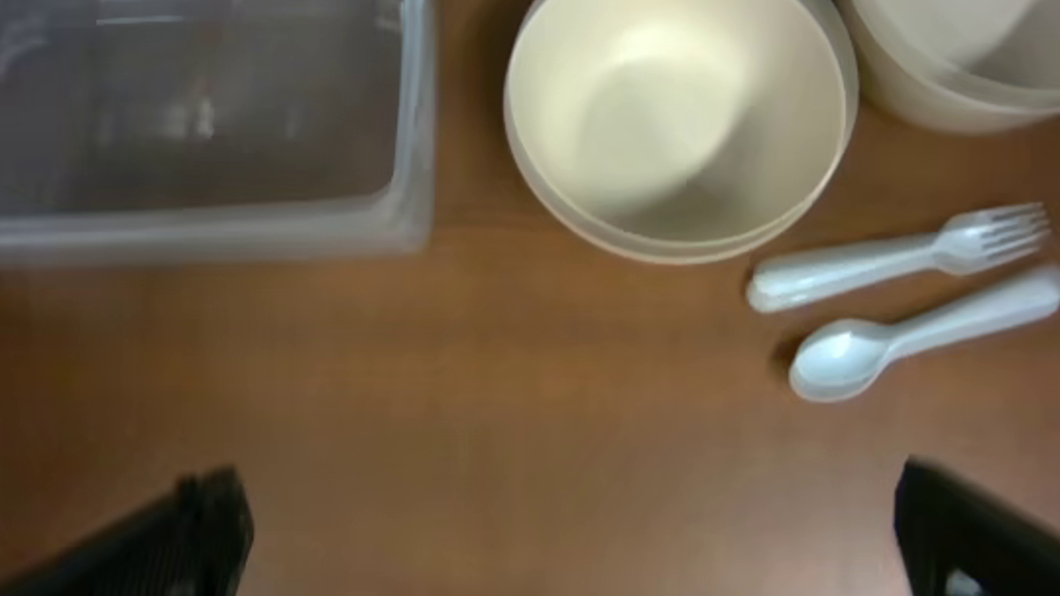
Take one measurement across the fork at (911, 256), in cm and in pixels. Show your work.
Real size ≈ 18.1 cm
Edges: (747, 295), (1049, 224)
Size in pixels = √((1049 - 747)² + (295 - 224)²) = 310 px
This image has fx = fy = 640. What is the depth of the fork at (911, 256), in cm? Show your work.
Distance from the camera = focal length × real size / size in pixels = 640 × 18.1 / 310 = 37.4 cm
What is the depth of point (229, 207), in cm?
38.1
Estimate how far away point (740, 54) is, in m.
0.368
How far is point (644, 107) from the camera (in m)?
0.382
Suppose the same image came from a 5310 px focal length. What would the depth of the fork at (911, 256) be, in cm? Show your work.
Distance from the camera = focal length × real size / size in pixels = 5310 × 18.1 / 310 = 310.0 cm
